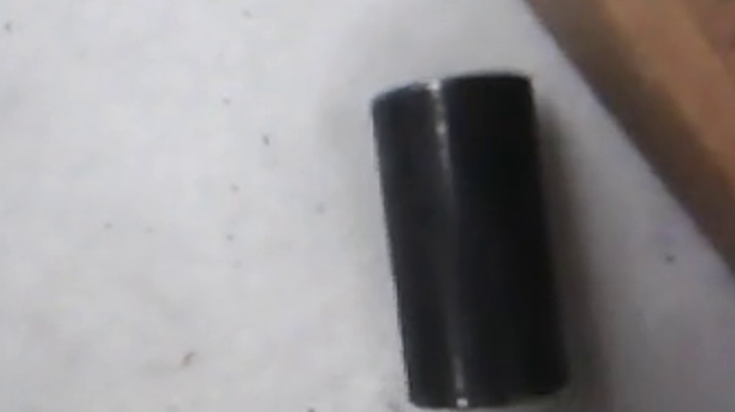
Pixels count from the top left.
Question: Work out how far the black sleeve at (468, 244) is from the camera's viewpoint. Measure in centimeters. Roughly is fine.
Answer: 11 cm

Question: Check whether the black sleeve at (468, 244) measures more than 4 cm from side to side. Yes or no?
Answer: no

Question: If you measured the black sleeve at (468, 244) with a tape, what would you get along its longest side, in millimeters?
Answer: 34 mm

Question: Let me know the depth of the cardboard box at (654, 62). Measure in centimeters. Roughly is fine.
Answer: 8 cm

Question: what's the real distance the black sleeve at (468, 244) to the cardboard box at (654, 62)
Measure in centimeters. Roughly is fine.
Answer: 3 cm

